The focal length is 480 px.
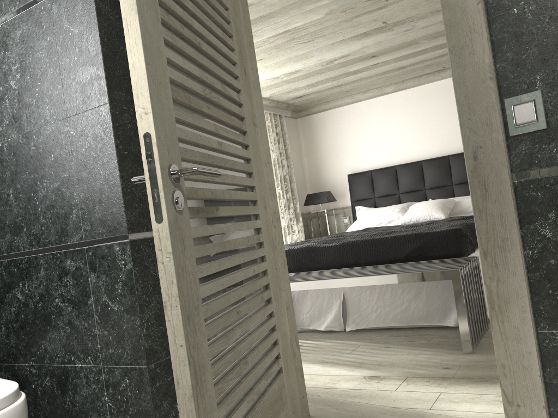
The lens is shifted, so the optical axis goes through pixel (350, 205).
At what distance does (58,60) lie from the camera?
211cm

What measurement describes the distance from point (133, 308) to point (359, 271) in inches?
81.4

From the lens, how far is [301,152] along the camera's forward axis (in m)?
7.79

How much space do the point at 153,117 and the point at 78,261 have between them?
1.08 metres

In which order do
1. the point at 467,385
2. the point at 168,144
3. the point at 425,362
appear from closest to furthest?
the point at 168,144 → the point at 467,385 → the point at 425,362

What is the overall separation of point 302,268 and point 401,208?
2416mm

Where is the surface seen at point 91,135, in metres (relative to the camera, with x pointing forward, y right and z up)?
(2.04, -1.11, 0.30)

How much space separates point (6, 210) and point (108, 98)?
0.92 m

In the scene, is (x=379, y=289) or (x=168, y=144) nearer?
(x=168, y=144)

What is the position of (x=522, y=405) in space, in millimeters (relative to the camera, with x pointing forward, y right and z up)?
(1675, 606, -706)

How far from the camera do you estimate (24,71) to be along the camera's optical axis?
223cm

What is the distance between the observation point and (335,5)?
13.3 feet

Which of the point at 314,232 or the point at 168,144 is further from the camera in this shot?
the point at 314,232

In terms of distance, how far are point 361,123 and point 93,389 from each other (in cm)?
571

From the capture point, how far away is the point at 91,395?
83.8 inches

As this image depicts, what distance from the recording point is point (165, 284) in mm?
1387

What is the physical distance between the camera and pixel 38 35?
2162 mm

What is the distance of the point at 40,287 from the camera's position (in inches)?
89.0

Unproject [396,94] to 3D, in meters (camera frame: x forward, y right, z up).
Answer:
(7.00, 0.69, 1.63)

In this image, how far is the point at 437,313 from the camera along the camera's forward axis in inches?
150

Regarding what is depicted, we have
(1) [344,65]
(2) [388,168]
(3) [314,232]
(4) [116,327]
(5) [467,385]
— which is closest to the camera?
(4) [116,327]

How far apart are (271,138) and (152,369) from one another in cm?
520

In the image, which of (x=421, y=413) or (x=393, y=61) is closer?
(x=421, y=413)
